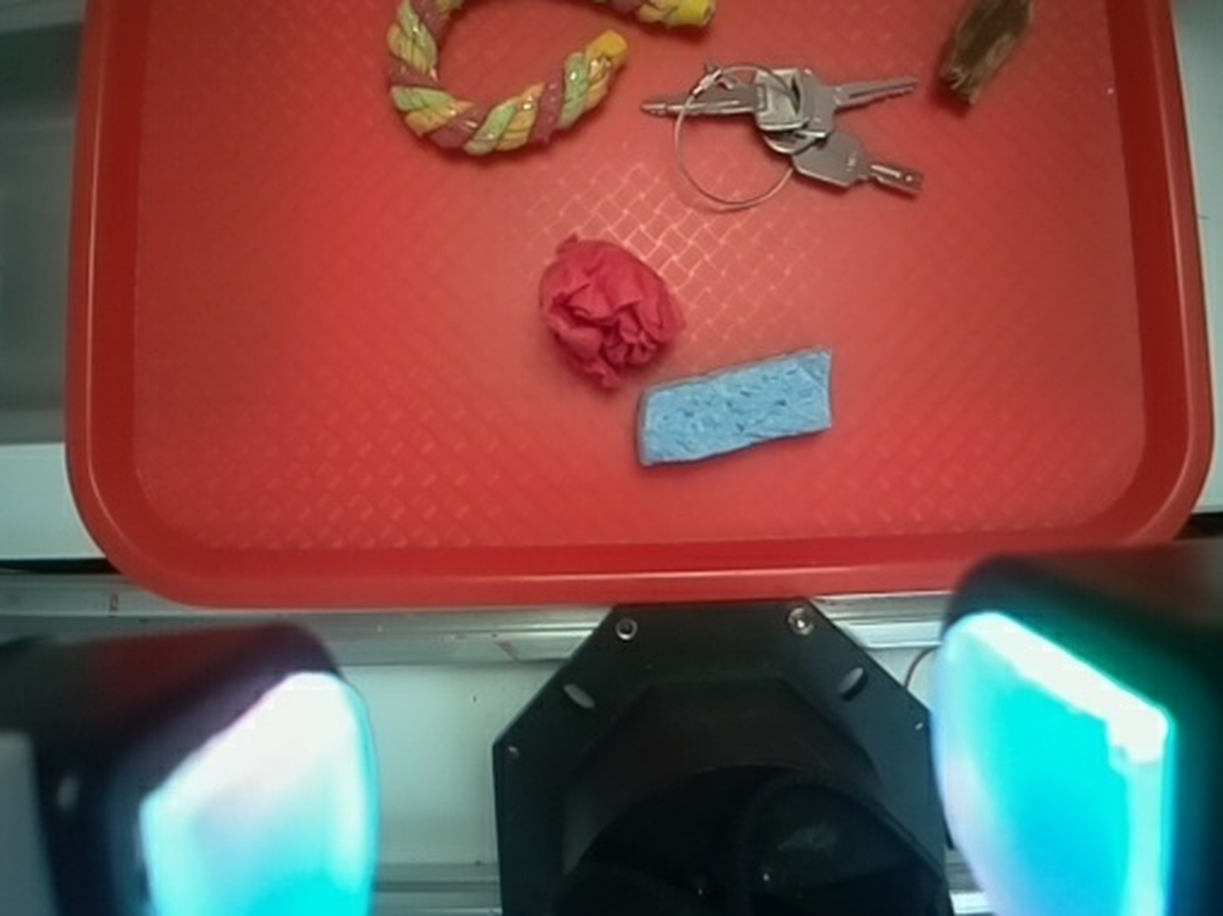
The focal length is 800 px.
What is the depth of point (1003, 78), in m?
0.299
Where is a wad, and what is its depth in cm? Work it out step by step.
Position in the image: (609, 308)
Edges: (554, 260), (656, 362)
Span in the image = sqrt((656 - 554)^2 + (362 - 260)^2) = 144 px
Real span: about 4.7 cm
Depth = focal length * real span / span in the image = 800 * 4.7 / 144 = 26.1 cm
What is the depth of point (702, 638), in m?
0.268
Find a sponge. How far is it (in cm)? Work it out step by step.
Position in the image: (738, 405)
Edges: (636, 433), (831, 387)
Span in the image = sqrt((831 - 636)^2 + (433 - 387)^2) = 200 px
Real span: about 6.8 cm
Depth = focal length * real span / span in the image = 800 * 6.8 / 200 = 27.2 cm
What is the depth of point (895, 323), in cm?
29.2
